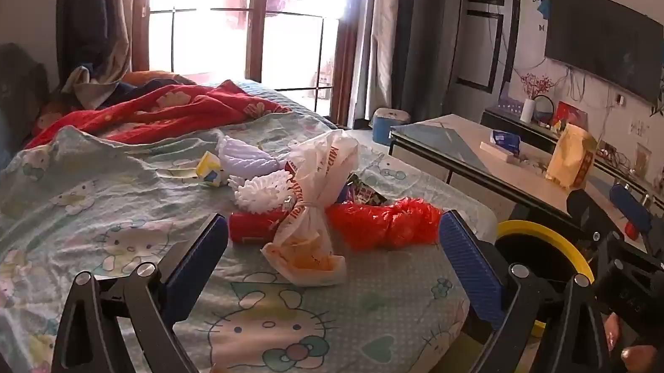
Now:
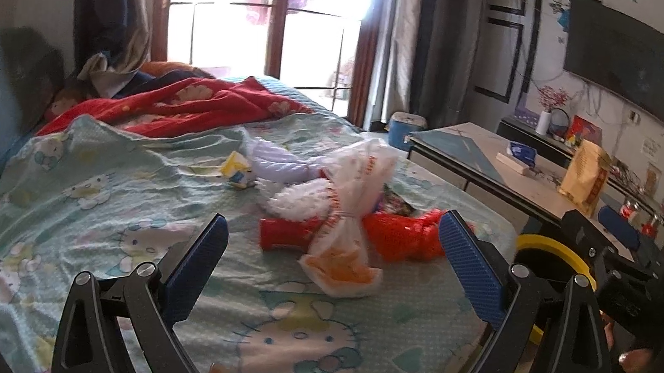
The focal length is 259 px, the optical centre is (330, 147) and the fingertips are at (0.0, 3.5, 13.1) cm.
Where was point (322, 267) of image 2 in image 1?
[285, 256]
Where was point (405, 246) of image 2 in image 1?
[373, 234]
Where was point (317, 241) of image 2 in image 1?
[280, 231]
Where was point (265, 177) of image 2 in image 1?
[236, 174]
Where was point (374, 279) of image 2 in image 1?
[337, 266]
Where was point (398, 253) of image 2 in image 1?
[366, 241]
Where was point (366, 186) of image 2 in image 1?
[329, 177]
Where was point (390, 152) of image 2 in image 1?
[351, 142]
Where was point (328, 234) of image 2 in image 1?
[291, 224]
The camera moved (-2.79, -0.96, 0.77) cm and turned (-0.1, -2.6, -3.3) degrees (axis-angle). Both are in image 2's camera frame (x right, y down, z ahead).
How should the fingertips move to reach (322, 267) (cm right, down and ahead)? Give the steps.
Same point in image 1: (285, 256)
Lens distortion: too large to triangulate
Depth ≈ 19.4 cm
Right of the camera ≈ -0.6 cm
Down from the camera ≈ 9.8 cm
From the fingertips = (right, down, depth) - fingertips = (-0.6, 9.8, 19.4) - (0.0, 3.5, 13.1) = (-0.6, 6.3, 6.3) cm
If I closed now, would that point be between the fingertips? no
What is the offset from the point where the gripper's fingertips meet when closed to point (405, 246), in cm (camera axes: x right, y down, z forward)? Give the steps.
Same point in image 1: (373, 234)
Lens distortion: too large to triangulate
Depth ≈ 24.4 cm
Right of the camera ≈ 7.7 cm
Down from the camera ≈ 10.2 cm
From the fingertips = (right, down, depth) - fingertips = (7.7, 10.2, 24.4) - (0.0, 3.5, 13.1) = (7.7, 6.7, 11.3) cm
If I closed now, would that point be between the fingertips? no
